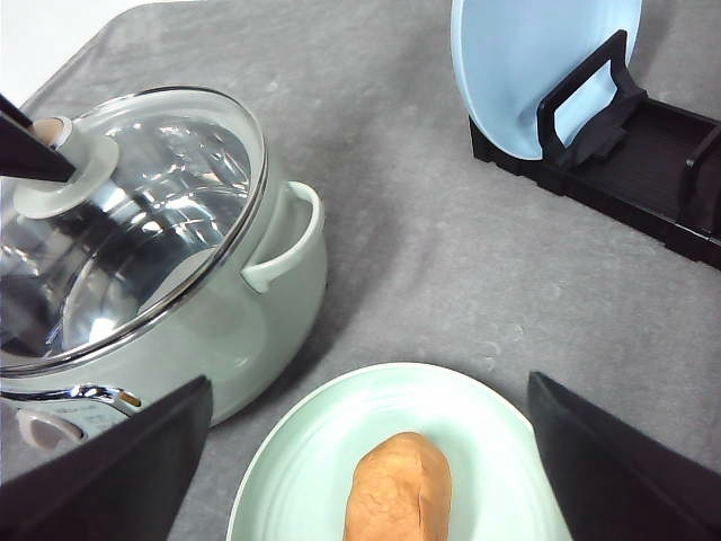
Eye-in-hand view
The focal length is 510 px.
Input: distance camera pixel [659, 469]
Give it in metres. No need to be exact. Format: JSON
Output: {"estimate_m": 0.08}
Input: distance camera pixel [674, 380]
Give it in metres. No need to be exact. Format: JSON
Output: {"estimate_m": 0.32}
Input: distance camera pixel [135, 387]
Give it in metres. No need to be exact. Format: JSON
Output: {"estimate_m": 0.30}
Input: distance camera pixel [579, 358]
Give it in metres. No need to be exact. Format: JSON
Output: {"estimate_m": 0.34}
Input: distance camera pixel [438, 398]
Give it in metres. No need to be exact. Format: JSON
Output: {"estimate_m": 0.34}
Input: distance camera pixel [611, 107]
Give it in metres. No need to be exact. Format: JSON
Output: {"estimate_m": 0.43}
